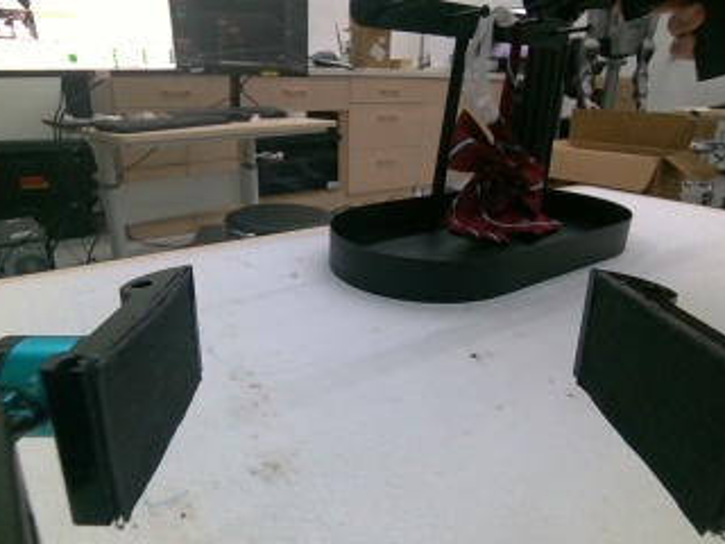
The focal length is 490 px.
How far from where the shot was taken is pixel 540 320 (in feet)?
1.024

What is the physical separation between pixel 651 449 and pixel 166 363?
0.265 feet

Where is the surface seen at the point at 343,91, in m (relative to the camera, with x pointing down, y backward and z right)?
(-0.856, -2.333, -0.095)

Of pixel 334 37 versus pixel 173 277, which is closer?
pixel 173 277

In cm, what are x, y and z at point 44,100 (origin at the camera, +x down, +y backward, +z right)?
(-96.1, -266.1, -178.8)

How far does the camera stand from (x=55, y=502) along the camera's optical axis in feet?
0.551

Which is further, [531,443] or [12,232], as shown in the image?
[12,232]

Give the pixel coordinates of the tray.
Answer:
[483, 257]

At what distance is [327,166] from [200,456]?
2.363 meters

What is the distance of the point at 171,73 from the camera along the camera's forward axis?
168.5 centimetres

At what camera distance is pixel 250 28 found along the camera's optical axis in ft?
5.967

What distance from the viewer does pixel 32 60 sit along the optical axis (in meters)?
1.350

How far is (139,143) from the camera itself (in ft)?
4.251

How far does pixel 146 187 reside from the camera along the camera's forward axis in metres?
1.838

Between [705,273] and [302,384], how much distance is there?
13.58 inches

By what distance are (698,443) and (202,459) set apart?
0.561 feet

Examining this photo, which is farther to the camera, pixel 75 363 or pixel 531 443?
pixel 531 443

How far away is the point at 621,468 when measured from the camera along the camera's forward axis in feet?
0.639
